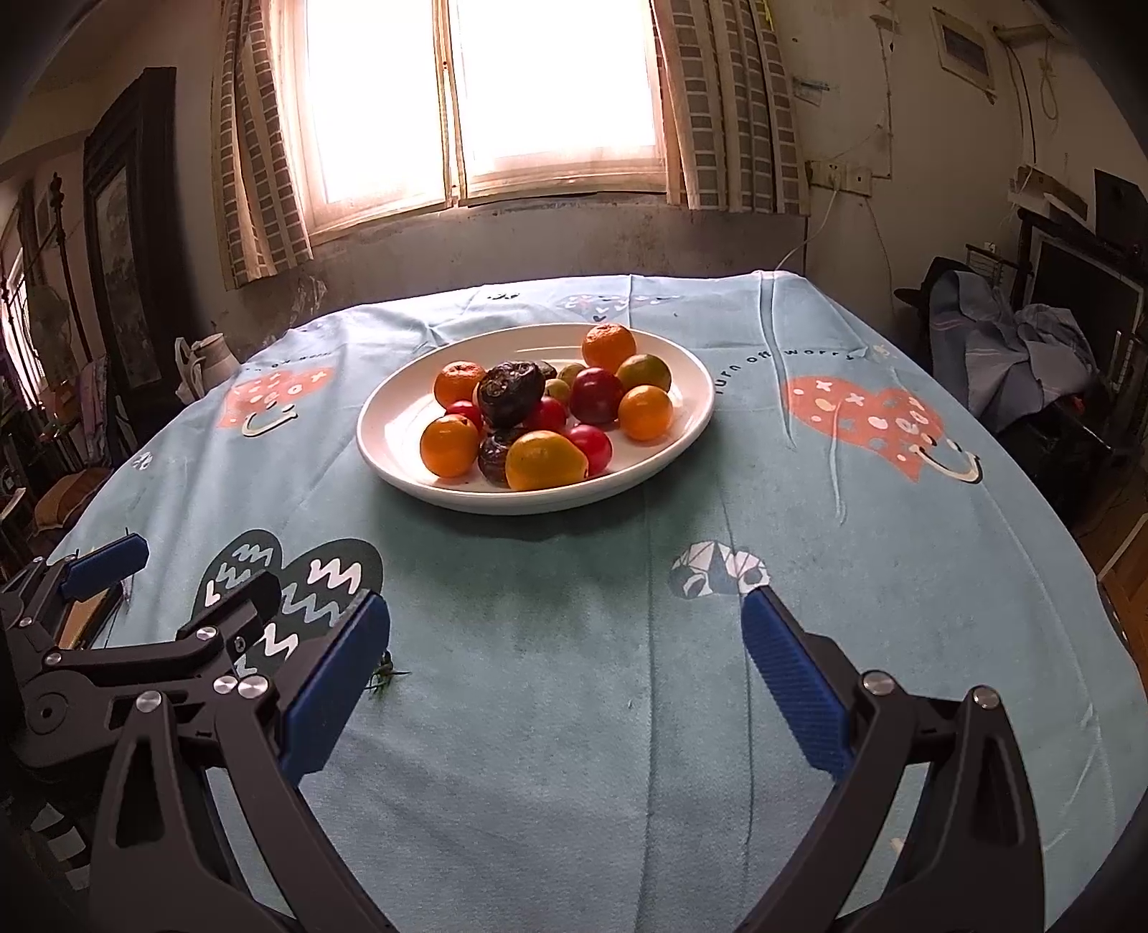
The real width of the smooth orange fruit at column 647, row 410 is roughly 3.5cm.
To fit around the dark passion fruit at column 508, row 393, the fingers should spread 4.4cm.
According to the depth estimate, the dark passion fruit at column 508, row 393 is 26.3cm from the camera.
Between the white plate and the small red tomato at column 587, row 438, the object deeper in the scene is the white plate.
